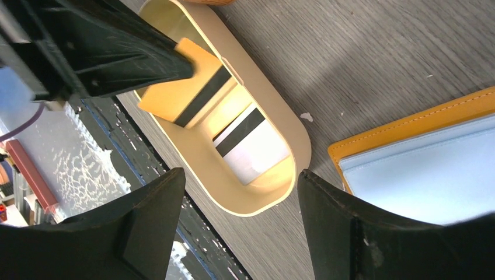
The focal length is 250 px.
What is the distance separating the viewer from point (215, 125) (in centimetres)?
24.8

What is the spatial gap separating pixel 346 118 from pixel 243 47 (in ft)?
0.33

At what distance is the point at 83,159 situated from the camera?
1.507 feet

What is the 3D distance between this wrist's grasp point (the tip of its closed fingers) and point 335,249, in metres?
0.07

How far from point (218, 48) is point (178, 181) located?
9.8cm

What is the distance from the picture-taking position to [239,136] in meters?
0.23

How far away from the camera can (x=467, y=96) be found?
0.14 meters

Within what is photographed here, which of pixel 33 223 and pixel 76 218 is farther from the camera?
pixel 33 223

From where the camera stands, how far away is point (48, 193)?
2.036 ft

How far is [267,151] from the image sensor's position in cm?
22.4

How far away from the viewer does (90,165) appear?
449 millimetres

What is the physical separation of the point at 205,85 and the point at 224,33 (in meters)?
0.04

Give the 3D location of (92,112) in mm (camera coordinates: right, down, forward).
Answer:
(-232, -46, 383)

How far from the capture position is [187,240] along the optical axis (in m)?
0.36

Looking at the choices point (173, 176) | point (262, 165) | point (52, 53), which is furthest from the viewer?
point (262, 165)

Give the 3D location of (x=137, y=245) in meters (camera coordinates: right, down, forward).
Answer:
(-0.036, 0.035, 0.085)

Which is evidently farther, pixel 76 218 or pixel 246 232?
pixel 246 232

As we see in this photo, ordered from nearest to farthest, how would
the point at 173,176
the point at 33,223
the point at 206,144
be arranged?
the point at 173,176
the point at 206,144
the point at 33,223

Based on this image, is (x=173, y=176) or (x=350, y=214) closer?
(x=350, y=214)

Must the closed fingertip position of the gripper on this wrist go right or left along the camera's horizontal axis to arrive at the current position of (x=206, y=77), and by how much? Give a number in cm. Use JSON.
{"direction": "left", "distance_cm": 2.7}

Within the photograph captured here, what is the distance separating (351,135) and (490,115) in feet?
0.25

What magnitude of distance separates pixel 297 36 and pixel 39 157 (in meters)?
0.68

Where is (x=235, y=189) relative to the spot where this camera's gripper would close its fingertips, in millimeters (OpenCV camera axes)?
(-6, 27, 94)

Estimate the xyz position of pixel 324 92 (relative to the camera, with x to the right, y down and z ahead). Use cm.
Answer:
(5.9, -3.8, 18.7)

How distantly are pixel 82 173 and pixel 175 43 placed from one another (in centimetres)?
41.6

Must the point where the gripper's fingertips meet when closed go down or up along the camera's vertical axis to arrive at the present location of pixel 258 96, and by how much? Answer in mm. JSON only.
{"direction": "up", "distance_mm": 51}

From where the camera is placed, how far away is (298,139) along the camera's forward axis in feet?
0.60
